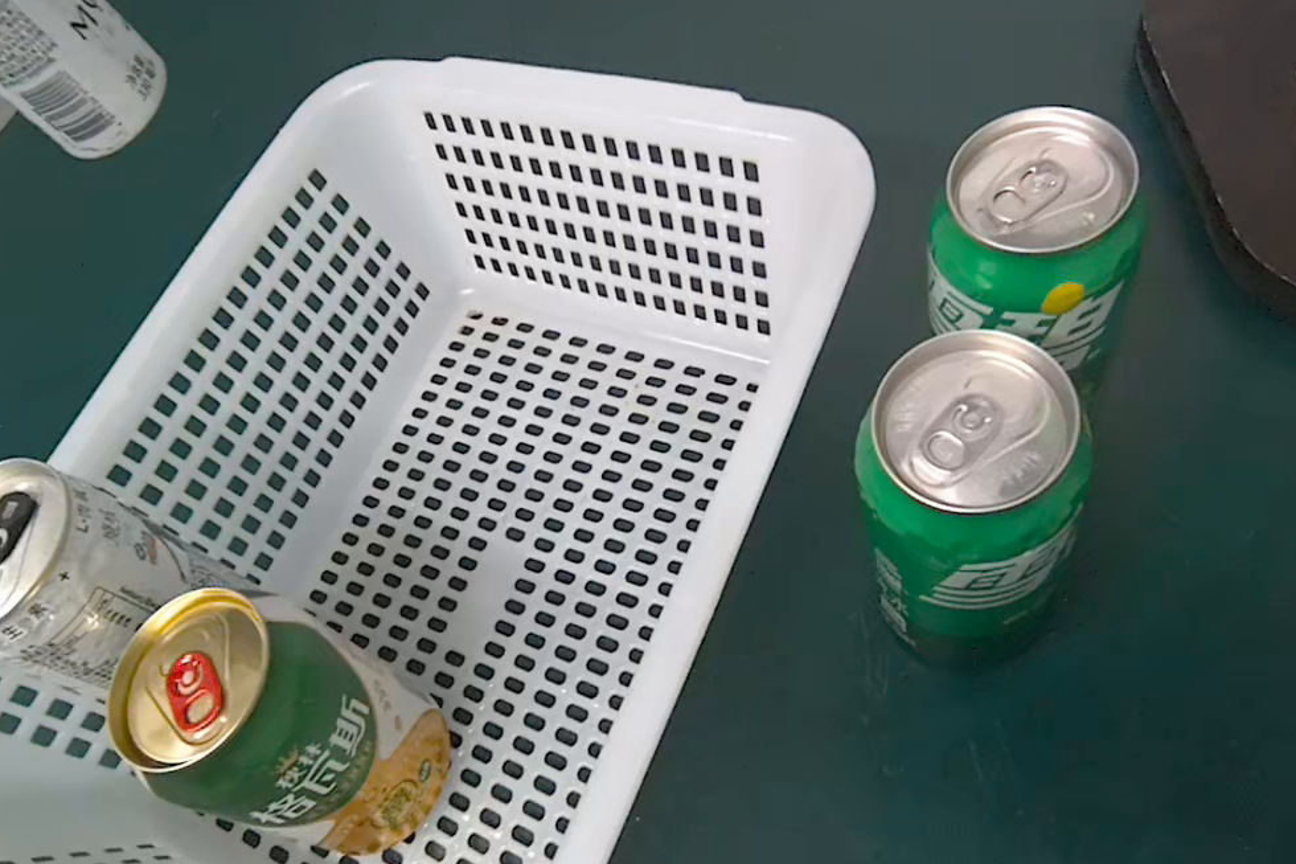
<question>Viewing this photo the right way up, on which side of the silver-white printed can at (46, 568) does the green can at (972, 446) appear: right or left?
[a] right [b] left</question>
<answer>a</answer>
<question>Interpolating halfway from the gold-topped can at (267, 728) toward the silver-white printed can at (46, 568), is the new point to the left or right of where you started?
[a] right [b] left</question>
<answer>b</answer>
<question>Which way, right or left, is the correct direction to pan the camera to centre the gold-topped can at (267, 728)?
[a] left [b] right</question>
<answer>a</answer>
